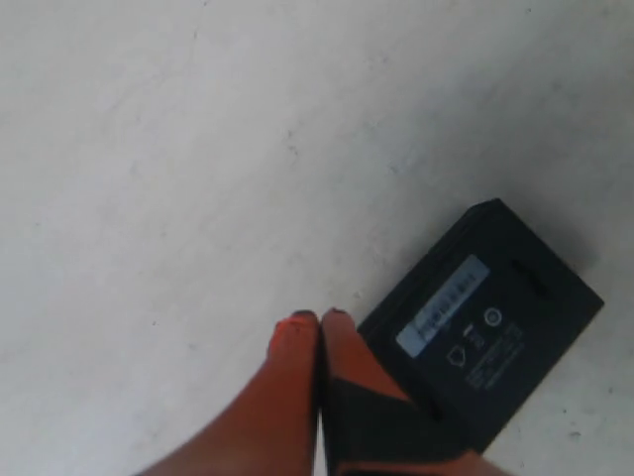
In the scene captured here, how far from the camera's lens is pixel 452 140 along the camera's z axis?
0.639ft

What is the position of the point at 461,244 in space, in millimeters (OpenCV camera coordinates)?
(48, 9, 163)

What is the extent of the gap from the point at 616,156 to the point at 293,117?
0.132m

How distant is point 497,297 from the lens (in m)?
0.162

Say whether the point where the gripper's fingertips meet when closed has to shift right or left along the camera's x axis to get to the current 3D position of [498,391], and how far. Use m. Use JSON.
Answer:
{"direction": "right", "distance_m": 0.057}

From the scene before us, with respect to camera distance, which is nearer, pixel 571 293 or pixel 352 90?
pixel 571 293

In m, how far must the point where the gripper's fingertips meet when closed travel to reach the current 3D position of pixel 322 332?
0.019

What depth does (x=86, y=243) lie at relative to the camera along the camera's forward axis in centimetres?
17.6

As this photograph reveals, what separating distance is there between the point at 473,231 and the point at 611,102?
9.5cm

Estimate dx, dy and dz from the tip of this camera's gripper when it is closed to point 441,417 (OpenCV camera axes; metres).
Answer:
(0.038, 0.032, 0.036)

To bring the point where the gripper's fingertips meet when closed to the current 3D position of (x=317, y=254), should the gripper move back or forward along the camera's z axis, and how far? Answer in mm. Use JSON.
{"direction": "forward", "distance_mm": 64}

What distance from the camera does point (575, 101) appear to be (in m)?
0.202

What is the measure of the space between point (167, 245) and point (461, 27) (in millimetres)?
145

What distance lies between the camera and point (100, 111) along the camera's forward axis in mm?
183

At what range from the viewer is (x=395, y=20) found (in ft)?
0.653

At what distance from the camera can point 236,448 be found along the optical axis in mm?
64

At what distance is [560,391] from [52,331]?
18.7 centimetres

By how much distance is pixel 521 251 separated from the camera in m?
0.164

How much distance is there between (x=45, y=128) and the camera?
0.180m

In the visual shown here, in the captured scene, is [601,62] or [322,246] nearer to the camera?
[322,246]

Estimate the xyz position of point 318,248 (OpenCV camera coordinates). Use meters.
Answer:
(0.001, 0.012, 0.184)

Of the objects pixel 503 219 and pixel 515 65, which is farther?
pixel 515 65

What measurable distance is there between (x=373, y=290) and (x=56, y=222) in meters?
0.118

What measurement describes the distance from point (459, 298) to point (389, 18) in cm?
11.5

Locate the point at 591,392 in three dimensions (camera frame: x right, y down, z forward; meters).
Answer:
(0.105, 0.067, 0.188)
